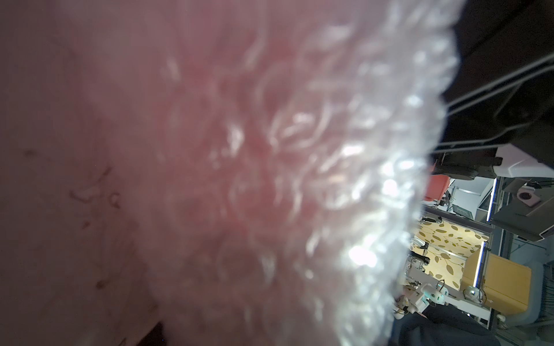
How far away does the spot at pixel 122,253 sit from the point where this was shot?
~6.2 cm.
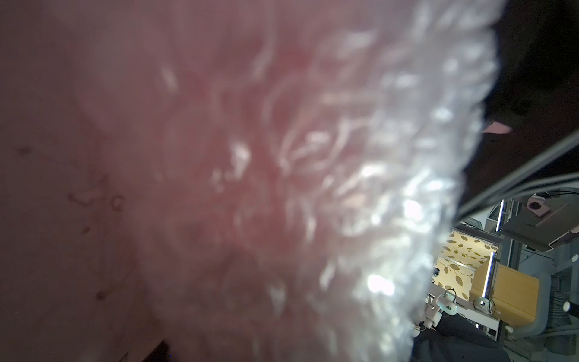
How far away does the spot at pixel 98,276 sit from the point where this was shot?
~5.7 cm.
